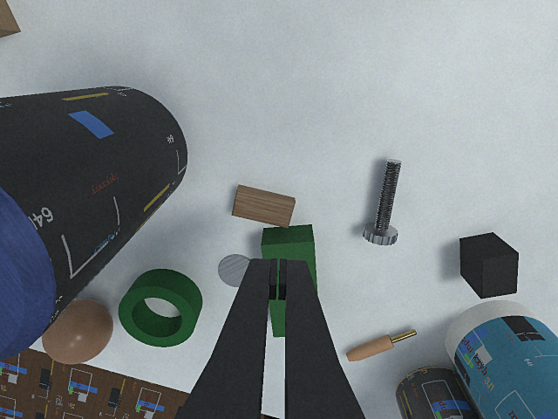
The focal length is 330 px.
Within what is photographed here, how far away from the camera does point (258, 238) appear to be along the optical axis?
8.12 inches

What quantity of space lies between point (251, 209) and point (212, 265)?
0.176 feet

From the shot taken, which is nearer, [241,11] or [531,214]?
[241,11]

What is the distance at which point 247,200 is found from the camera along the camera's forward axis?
186mm

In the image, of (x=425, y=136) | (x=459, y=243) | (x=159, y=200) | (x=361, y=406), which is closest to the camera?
(x=159, y=200)

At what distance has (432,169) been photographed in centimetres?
18.6

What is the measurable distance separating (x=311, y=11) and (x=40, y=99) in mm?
121

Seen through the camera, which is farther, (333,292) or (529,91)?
(333,292)

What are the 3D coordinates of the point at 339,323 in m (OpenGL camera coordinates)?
(0.043, -0.080, -0.231)

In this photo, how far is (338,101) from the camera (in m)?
0.173

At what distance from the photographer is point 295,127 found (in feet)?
0.585

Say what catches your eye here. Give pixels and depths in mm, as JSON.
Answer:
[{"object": "bolt", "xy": [381, 226], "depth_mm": 186}, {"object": "block", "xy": [263, 206], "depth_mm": 187}, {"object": "plug", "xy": [377, 346], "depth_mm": 228}, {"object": "coin", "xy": [233, 269], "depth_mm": 213}, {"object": "can", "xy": [75, 195], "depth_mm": 88}]

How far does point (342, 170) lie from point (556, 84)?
11.4cm

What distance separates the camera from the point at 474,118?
0.174 metres

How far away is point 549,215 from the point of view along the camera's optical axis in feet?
0.639

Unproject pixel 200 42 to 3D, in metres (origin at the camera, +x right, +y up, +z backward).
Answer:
(-0.039, 0.083, -0.163)

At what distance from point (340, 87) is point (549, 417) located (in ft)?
0.612

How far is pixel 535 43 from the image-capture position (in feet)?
0.523
